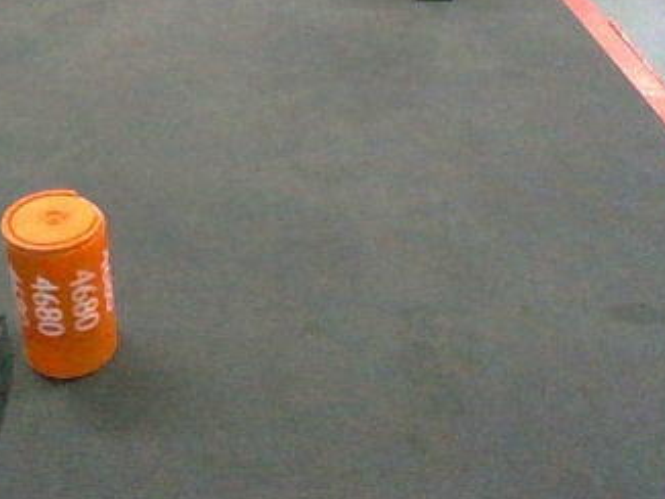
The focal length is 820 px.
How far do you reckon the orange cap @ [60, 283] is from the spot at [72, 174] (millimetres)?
203 mm
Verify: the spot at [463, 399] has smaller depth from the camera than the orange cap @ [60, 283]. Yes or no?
no
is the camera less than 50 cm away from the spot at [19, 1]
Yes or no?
no
